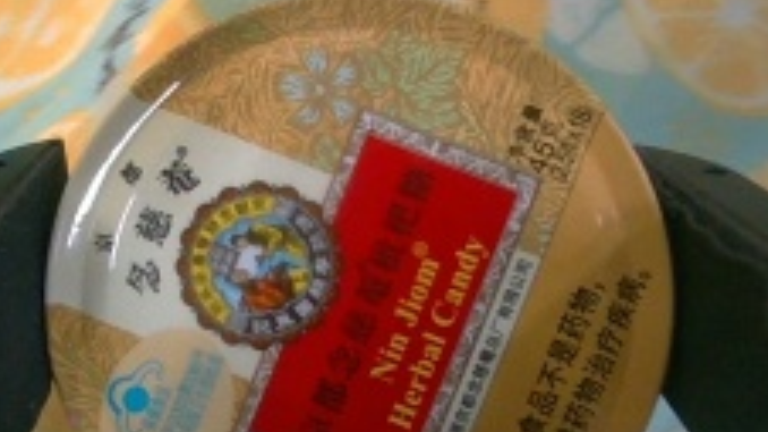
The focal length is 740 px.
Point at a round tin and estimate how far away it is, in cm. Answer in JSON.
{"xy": [358, 277], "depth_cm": 7.6}
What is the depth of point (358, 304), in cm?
7.6
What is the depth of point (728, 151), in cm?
14.6
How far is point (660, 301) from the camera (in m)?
0.077
